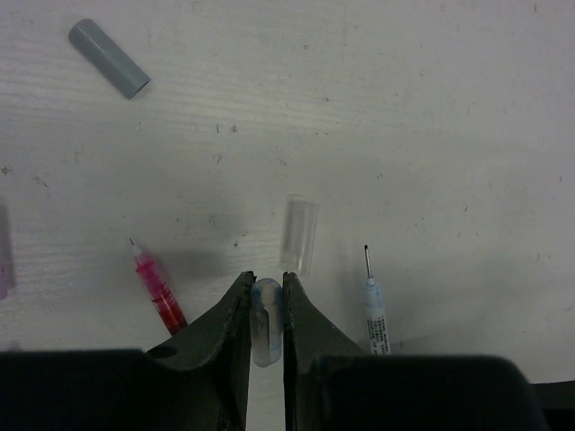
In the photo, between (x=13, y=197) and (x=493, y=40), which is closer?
(x=13, y=197)

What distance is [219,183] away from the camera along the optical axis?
0.172 m

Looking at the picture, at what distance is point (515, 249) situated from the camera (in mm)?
272

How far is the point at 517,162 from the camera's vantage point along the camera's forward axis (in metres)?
0.251

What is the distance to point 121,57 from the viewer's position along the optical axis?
0.139 m

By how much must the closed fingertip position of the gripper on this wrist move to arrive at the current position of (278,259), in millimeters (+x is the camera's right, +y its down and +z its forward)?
(0, -1, 45)

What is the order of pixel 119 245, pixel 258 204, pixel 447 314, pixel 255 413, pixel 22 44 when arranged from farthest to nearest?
pixel 447 314
pixel 255 413
pixel 258 204
pixel 119 245
pixel 22 44

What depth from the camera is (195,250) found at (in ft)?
0.572

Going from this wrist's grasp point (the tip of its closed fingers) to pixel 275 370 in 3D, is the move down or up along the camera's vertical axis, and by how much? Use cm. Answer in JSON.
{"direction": "down", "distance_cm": 6.7}

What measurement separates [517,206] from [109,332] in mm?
282

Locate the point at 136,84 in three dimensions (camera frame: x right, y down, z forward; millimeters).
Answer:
(-64, -55, 143)

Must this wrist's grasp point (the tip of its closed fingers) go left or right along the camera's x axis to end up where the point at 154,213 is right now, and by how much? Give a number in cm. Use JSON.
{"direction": "left", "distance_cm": 5.7}

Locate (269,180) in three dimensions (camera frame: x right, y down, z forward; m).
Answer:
(-0.012, -0.019, 0.182)

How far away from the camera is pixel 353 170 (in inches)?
7.84

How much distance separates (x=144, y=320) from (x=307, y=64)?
15.1cm

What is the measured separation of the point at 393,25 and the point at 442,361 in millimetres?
200

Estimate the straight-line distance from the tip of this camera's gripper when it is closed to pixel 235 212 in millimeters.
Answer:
46

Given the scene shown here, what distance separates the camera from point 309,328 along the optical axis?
0.286 ft

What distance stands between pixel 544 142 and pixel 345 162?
170 mm

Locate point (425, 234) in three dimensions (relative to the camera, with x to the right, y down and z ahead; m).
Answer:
(0.088, 0.011, 0.232)

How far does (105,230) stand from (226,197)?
0.057 metres

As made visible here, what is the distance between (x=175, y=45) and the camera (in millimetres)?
151

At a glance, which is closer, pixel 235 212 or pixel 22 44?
pixel 22 44

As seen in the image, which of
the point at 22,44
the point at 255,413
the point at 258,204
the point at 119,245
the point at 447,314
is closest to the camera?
the point at 22,44

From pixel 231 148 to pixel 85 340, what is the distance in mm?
114

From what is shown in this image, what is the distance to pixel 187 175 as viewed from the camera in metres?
0.165

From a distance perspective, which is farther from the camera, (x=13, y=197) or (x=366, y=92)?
(x=366, y=92)
